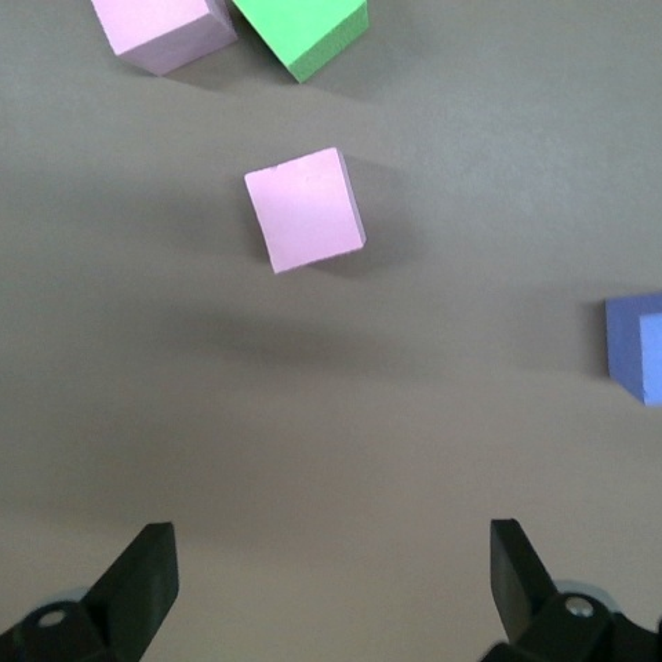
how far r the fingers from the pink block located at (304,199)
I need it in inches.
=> 8.7 in
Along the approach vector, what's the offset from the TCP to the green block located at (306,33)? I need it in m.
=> 0.165 m
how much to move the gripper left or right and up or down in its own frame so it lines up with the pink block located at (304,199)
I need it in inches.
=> left 1.1 in / up 4.8 in
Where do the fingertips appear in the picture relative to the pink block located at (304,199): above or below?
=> below
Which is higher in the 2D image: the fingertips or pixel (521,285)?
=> pixel (521,285)
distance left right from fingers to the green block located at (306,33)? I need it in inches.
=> left 0.9 in
